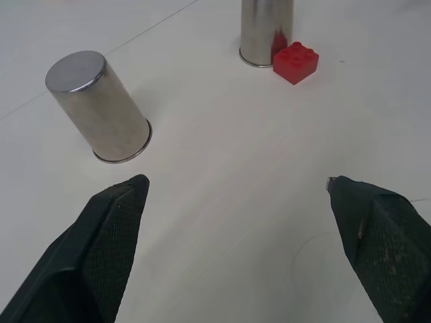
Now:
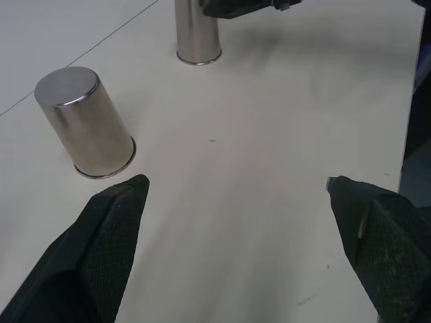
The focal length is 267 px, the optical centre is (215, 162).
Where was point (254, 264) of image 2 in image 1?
[366, 166]
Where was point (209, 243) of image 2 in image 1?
[325, 141]
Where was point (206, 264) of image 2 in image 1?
[320, 154]
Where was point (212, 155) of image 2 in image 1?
[341, 75]
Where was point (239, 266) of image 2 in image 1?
[350, 164]
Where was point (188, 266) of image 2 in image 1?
[304, 152]
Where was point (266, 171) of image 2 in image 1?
[394, 96]
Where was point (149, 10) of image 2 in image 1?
out of view
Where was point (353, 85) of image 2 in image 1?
out of view
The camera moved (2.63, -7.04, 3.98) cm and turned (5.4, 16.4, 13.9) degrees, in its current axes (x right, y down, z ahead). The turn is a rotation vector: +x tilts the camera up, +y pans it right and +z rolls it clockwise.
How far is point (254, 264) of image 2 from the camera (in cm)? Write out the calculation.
In image 1: (366, 166)
Lens distortion: small
Corrected for the turn = (366, 166) rotated by (-5.4, -16.4, -13.9) degrees = (278, 165)
Parallax in y = 165 - 264 = -99 px
Pixels from centre = 165 - 162 = 3 px
Depth = (focal length × move down - pixels from centre × move ahead) / parallax = (267 × (-7.04) - 3 × 3.98) / (-99) = (-1879.68 - 11.94) / (-99) = -1891.62 / (-99) = 19.1 cm
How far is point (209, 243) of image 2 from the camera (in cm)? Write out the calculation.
In image 1: (325, 141)
Lens distortion: small
Corrected for the turn = (325, 141) rotated by (-5.4, -16.4, -13.9) degrees = (239, 152)
Parallax in y = 152 - 243 = -91 px
Pixels from centre = 152 - 162 = -10 px
Depth = (focal length × move down - pixels from centre × move ahead) / parallax = (267 × (-7.04) - (-10) × 3.98) / (-91) = (-1879.68 - (-39.8)) / (-91) = -1839.88 / (-91) = 20.2 cm
